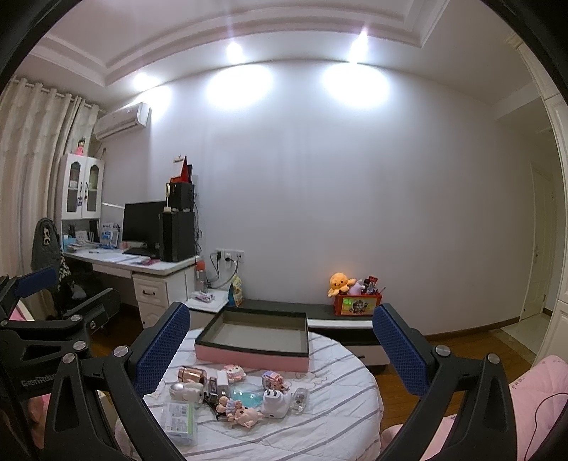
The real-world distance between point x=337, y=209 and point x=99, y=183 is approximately 248 centimeters.
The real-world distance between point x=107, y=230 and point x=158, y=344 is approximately 248 centimeters.
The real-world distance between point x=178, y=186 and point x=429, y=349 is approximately 159 centimeters.
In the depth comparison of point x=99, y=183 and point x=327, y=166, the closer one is point x=327, y=166.
